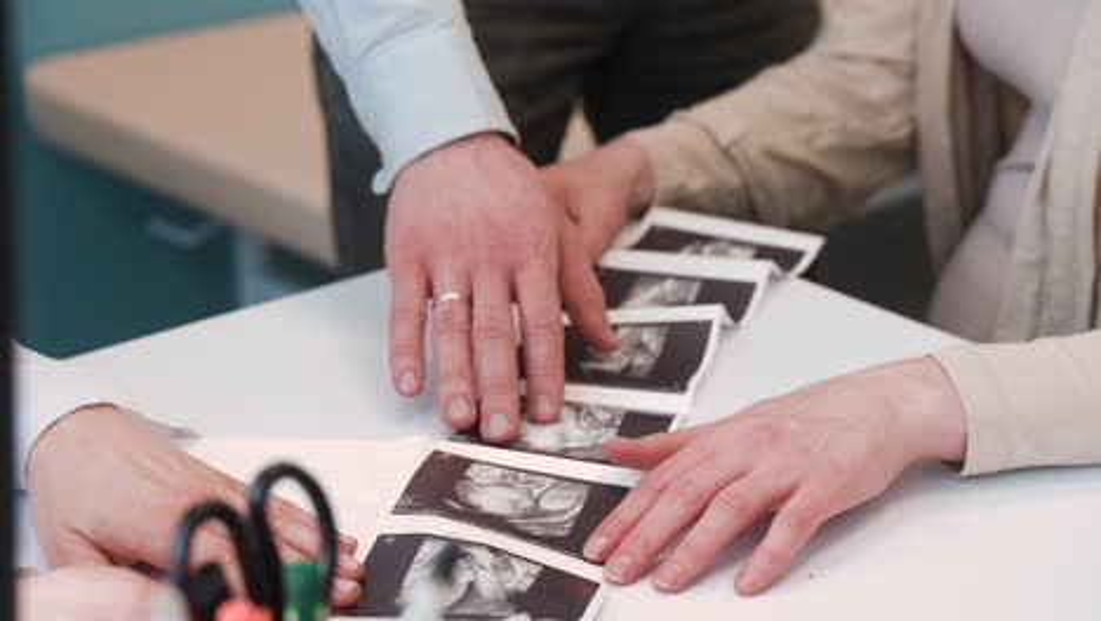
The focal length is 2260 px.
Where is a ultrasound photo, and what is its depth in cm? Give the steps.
Pixel: (509, 502)
Opposite edges: (408, 485), (610, 511)
Size in the image = √((610 - 408)² + (511 - 485)²) = 204 px
Actual size ≈ 9.8 cm
Distance from the camera = focal length · actual size / size in the image = 2260 · 9.8 / 204 = 108.6 cm
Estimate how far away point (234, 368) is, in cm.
122.0
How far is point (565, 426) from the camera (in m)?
1.162
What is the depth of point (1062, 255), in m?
1.324
